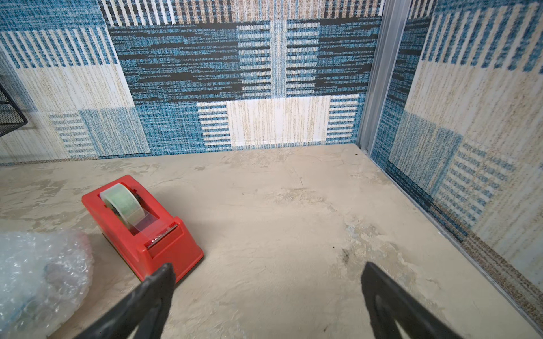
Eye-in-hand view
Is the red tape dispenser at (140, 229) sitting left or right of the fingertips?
Left.
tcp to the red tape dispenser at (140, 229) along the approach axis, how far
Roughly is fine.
Close to 4 in.
